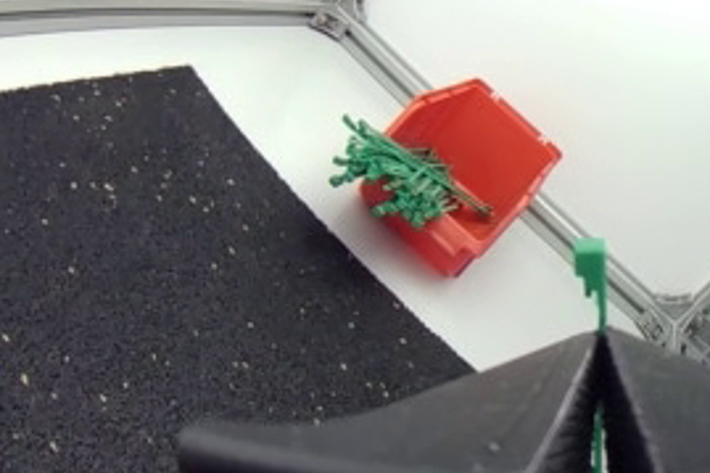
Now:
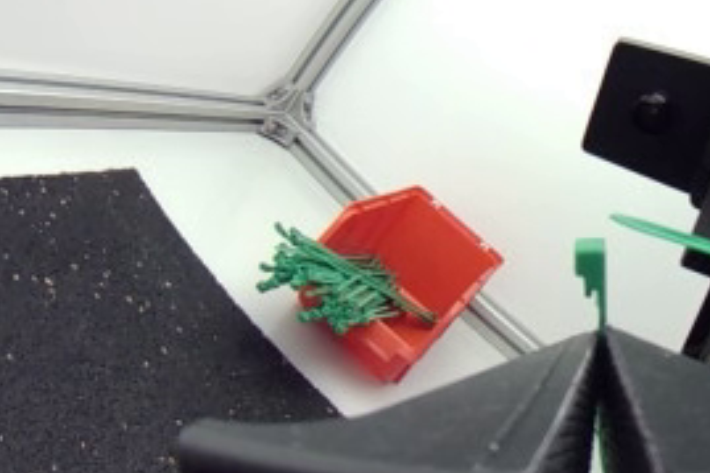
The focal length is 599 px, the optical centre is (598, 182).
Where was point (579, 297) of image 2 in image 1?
[631, 194]
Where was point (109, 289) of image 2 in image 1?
[171, 190]
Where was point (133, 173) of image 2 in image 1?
[188, 70]
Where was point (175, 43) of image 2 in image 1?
out of view
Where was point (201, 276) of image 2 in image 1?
[264, 172]
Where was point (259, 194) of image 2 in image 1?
[311, 86]
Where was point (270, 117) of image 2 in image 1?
[321, 10]
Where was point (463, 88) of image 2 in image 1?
out of view
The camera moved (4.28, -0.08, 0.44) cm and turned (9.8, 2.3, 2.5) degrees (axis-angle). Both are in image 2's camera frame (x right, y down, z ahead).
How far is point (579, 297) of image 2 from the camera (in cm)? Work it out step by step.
Match in image 1: (631, 194)
Lens distortion: small
Without the rotation = (631, 194) rotated by (-9.8, -2.3, -2.5) degrees = (610, 297)
Disparity in x = 610 - 579 = 31 px
Pixels from centre = 610 - 598 = 12 px
Depth = (focal length · move right - pixels from centre · move ahead) / disparity = (599 · 4.28 - 12 · 0.44) / 31 = (2563.72 - 5.28) / 31 = 2558.44 / 31 = 82.5 cm
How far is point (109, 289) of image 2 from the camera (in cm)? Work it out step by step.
Match in image 1: (171, 190)
Lens distortion: too large to triangulate
Depth by eye ≈ 33.2 cm
